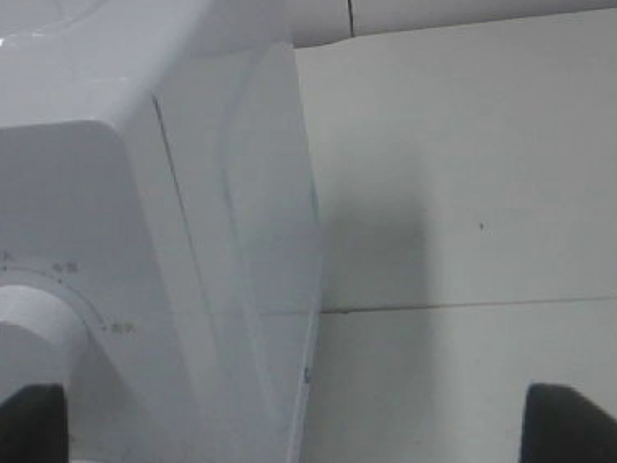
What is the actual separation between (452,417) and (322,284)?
5.45 inches

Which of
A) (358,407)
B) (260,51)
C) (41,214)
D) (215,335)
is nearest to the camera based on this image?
(41,214)

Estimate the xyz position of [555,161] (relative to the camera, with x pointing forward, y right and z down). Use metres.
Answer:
(0.701, 0.209, -0.059)

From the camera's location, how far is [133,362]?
0.844 ft

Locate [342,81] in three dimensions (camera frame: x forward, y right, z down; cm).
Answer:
(94.8, 3.9, -17.4)

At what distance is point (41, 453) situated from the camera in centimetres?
10.4

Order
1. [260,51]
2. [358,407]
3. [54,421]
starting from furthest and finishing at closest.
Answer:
1. [358,407]
2. [260,51]
3. [54,421]

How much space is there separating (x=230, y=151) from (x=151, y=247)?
3.79 inches

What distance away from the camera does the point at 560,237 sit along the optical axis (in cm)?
59.9

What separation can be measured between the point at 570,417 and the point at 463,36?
97.8 centimetres

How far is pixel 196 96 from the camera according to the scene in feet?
0.93

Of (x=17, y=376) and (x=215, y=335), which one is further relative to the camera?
(x=215, y=335)

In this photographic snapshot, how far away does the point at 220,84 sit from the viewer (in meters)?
0.32

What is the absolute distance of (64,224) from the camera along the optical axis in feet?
0.77

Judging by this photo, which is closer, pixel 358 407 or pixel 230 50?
pixel 230 50

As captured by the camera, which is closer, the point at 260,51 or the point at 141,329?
the point at 141,329

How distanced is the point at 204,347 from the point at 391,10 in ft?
2.69

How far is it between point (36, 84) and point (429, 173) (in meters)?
0.50

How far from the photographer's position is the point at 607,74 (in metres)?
0.86

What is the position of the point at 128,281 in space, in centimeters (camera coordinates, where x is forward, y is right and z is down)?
(24.2, -5.3, 1.5)

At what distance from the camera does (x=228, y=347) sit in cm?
30.5

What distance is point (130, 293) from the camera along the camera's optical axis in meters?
0.24

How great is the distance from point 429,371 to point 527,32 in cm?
64.5
